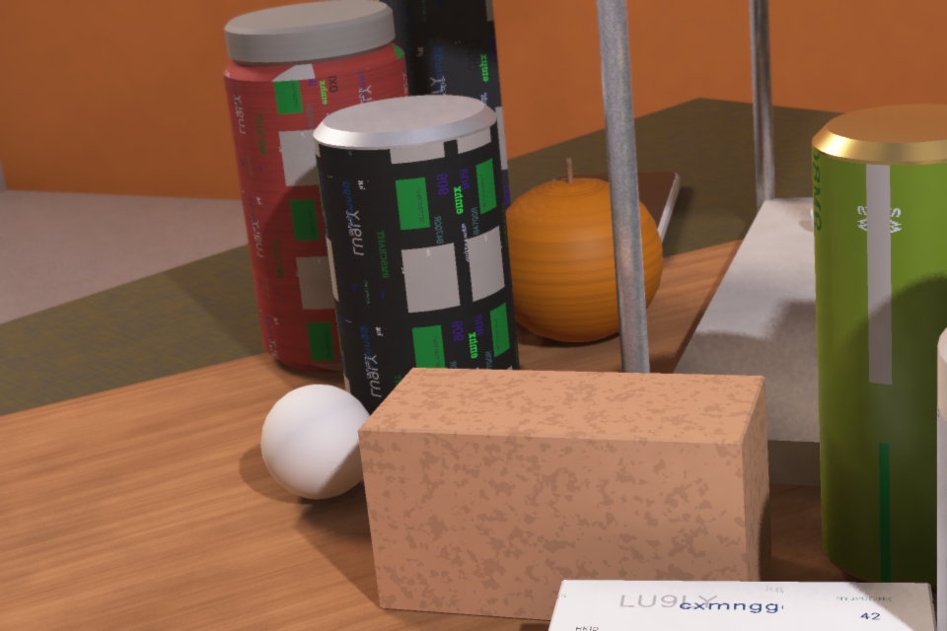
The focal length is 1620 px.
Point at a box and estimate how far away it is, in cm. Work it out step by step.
Location: (562, 485)
Opposite edges: (365, 491), (769, 500)
Size in pixels = sqrt((769 - 365)^2 + (500 - 491)^2) = 404 px
Real size: about 11.9 cm
Depth = focal length * real size / size in pixels = 1620 * 11.9 / 404 = 47.7 cm
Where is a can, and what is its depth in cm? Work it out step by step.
Location: (416, 240)
Opposite edges: (330, 263), (507, 240)
Size in pixels = sqrt((507 - 330)^2 + (263 - 240)^2) = 178 px
Real size: about 6.4 cm
Depth = focal length * real size / size in pixels = 1620 * 6.4 / 178 = 58.2 cm
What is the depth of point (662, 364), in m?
0.66
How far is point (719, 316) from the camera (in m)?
0.66
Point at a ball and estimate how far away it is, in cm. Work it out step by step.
Location: (315, 441)
Opposite edges: (307, 497), (320, 384)
Size in pixels = sqrt((320 - 307)^2 + (497 - 384)^2) = 114 px
Real size: about 3.9 cm
Depth = focal length * real size / size in pixels = 1620 * 3.9 / 114 = 55.4 cm
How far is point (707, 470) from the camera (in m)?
0.44
